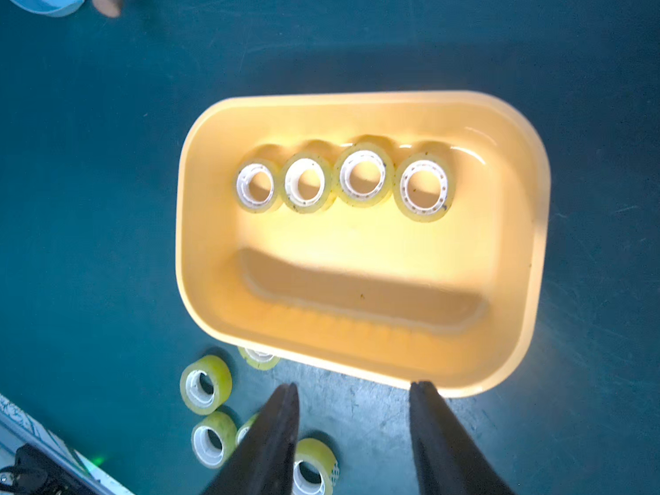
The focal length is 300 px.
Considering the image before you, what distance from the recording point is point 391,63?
23.3 centimetres

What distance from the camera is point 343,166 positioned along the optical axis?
0.231 metres

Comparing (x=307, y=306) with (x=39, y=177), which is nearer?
(x=307, y=306)

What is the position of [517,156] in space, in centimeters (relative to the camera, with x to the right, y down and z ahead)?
(11.0, -5.0, 16.8)

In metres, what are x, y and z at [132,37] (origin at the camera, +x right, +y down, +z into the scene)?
(-0.210, -0.209, 0.323)

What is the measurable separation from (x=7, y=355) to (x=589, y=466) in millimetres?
672

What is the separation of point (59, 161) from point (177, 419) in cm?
31.9

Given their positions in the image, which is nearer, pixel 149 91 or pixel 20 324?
pixel 149 91

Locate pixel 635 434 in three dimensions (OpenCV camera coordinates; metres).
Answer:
(0.207, 0.118, 0.192)

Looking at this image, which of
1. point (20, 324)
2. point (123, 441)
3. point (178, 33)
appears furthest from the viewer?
point (20, 324)

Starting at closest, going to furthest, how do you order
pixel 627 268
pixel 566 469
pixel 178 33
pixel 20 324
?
pixel 627 268, pixel 566 469, pixel 178 33, pixel 20 324

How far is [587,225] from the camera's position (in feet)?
0.633

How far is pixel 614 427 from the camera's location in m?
0.196

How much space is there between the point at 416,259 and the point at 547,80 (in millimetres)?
147

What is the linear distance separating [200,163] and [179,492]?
337 millimetres

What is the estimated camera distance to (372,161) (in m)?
0.228

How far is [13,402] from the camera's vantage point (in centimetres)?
44.0

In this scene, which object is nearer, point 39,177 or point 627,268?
point 627,268

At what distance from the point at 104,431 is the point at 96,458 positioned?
40mm

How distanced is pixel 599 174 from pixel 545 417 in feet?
0.539

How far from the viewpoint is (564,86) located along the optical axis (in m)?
0.193

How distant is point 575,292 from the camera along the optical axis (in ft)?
0.650

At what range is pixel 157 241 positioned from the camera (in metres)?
0.329
